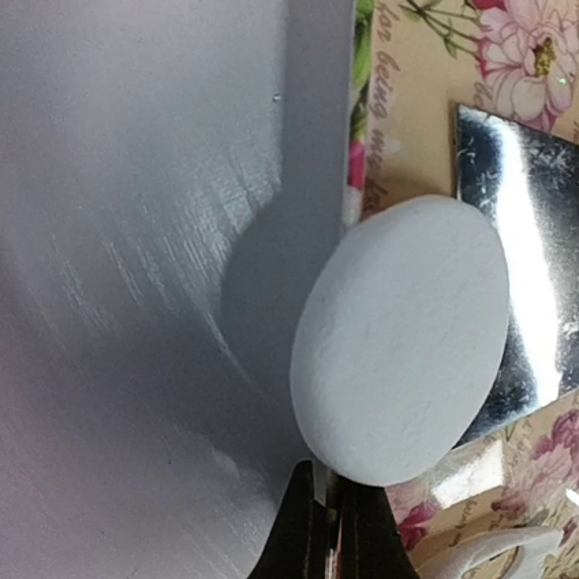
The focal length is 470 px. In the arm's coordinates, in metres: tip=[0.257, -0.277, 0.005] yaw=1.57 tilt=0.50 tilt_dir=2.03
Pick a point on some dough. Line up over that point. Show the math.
Dough: pixel (403, 325)
Spot straight below the gripper: (325, 466)
Error right in the picture ~ 0.006 m
Error up in the picture ~ 0.041 m
Picture right, in the arm's axes = (cos(yaw), sin(yaw)) = (cos(1.57), sin(1.57)) = (0.001, 1.000)
Picture up, in the arm's axes = (-sin(yaw), cos(yaw)) = (-1.000, 0.001)
Move = error right * picture right + error up * picture up = 0.006 * (0.001, 1.000) + 0.041 * (-1.000, 0.001) = (-0.041, 0.006) m
New position = tip + move = (0.257, -0.277) + (-0.041, 0.006) = (0.216, -0.271) m
Length of the move = sqrt((-0.041)**2 + 0.006**2) = 0.041 m
Lined up before the move (within 0.02 m)? 0.041 >= 0.02, so no
